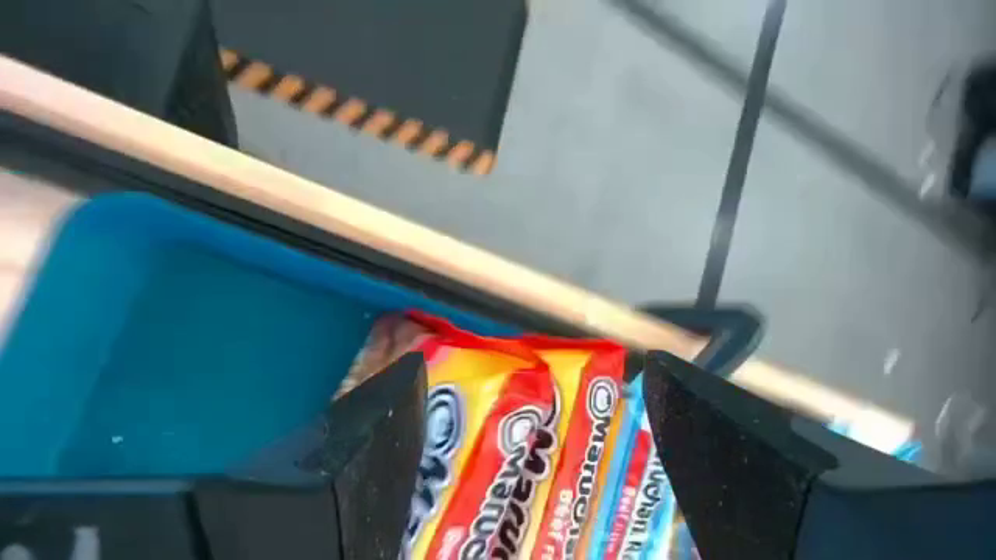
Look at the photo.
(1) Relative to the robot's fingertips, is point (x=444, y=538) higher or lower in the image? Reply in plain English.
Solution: In the image, point (x=444, y=538) appears lower than the robot's fingertips.
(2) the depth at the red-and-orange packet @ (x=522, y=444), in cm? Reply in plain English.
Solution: Looks like 17.3 centimeters.
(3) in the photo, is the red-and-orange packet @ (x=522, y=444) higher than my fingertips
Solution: No.
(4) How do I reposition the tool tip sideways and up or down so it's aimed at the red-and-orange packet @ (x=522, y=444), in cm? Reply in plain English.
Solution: About 0.1 centimeters to the left and 5.7 centimeters down.
